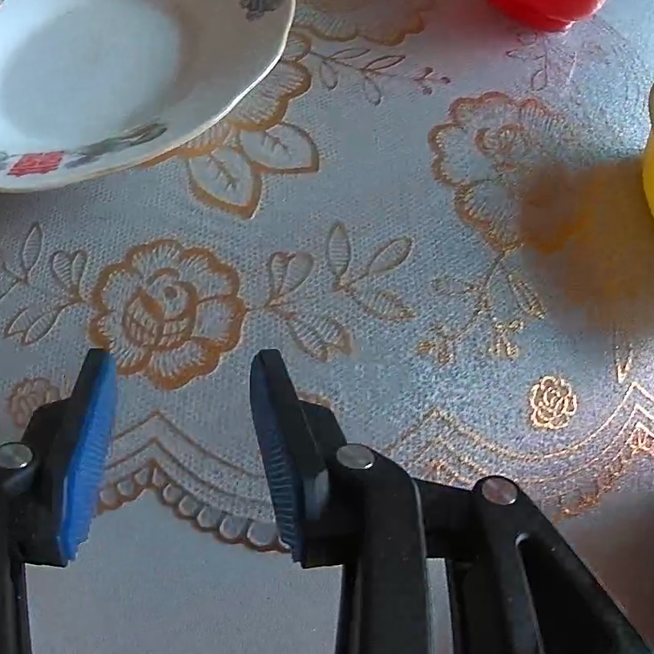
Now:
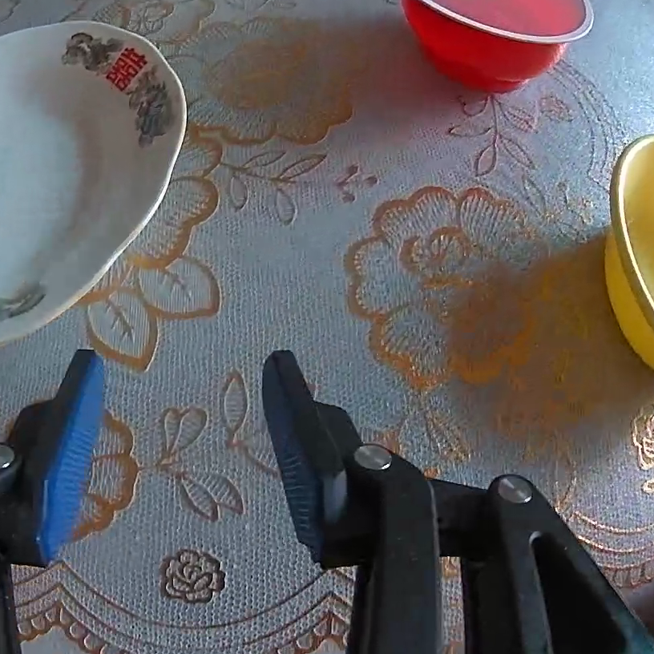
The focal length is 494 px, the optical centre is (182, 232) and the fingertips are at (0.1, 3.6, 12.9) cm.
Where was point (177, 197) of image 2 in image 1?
[273, 75]
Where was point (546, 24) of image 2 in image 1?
out of view
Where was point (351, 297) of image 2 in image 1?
[436, 168]
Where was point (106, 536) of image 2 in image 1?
[212, 380]
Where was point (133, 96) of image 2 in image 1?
out of view
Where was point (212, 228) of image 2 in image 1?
[308, 102]
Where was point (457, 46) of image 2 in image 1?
out of view
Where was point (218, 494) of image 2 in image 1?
[327, 335]
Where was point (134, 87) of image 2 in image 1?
out of view
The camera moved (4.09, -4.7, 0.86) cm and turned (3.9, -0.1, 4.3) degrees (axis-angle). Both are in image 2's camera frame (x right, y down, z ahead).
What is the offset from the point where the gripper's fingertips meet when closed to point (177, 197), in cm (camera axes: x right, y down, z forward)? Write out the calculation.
Match in image 1: (273, 75)
Lens distortion: too large to triangulate
Depth ≈ 22.2 cm
Right of the camera = (x − centre x) × depth ÷ focal length = (177 − 182) × 22.2 ÷ 494 = -0.2 cm
Down from the camera = (y − centre y) × depth ÷ focal length = (197 − 232) × 22.2 ÷ 494 = -1.6 cm
From the fingertips = (right, down, depth) − fingertips = (-0.2, -1.6, 22.2) − (0.1, 3.6, 12.9) = (-0.3, -5.2, 9.3) cm
Would closing now pinch that exact spot? no
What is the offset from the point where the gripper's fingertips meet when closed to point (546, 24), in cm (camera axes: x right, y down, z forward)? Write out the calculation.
Match in image 1: out of view, so can't triangulate
Depth ≈ 20.2 cm
Right of the camera ≈ 20.3 cm
Down from the camera ≈ -11.7 cm
From the fingertips = (right, down, depth) − fingertips = (20.3, -11.7, 20.2) − (0.1, 3.6, 12.9) = (20.2, -15.3, 7.3) cm
Would closing now pinch that exact spot? no
